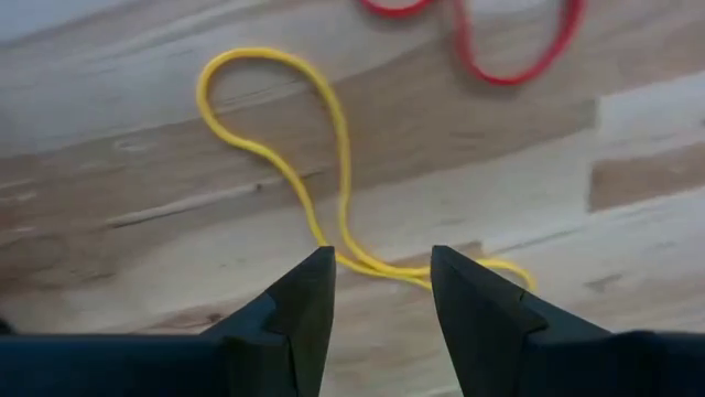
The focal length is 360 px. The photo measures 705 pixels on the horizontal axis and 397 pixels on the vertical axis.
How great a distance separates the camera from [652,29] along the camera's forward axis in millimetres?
103

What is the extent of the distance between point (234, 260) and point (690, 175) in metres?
0.167

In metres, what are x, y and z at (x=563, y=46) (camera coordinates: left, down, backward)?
(-0.061, -0.045, -0.103)

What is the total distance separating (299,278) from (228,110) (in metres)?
0.056

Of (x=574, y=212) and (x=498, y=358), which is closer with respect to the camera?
(x=498, y=358)

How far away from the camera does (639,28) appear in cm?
10.2

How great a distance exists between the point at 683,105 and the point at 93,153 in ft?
0.613

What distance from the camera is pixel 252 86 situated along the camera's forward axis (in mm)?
102

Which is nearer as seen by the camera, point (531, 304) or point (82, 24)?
point (531, 304)

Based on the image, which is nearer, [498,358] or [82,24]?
[498,358]

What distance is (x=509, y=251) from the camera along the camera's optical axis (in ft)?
0.450

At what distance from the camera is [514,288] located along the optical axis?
0.075 m

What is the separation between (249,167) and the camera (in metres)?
0.113

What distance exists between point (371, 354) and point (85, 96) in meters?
0.142

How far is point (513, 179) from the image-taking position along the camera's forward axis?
122 mm

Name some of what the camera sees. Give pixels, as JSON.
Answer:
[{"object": "yellow band", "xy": [320, 165]}, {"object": "red band", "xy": [496, 45]}]

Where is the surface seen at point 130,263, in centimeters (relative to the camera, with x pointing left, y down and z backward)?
(8.0, 2.2, -12.7)

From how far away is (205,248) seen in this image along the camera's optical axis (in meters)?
0.126
